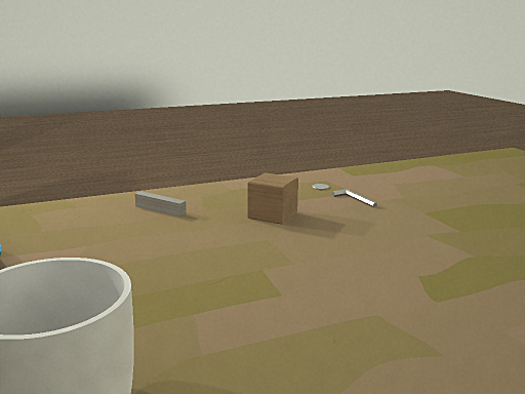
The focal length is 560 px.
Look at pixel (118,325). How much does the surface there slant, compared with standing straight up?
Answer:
0 deg
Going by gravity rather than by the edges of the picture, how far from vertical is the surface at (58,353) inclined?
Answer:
0 deg
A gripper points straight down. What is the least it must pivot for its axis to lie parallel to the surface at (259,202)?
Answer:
0 deg
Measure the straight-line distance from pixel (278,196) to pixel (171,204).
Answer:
11.7 cm
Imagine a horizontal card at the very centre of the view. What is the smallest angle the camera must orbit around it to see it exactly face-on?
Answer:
72 deg
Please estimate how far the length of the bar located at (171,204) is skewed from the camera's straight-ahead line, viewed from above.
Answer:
59 deg
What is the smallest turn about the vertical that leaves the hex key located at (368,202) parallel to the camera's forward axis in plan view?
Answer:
29 deg
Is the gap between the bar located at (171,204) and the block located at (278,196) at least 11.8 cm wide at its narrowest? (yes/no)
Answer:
No
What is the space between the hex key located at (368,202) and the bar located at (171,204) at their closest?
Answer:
18.0 cm
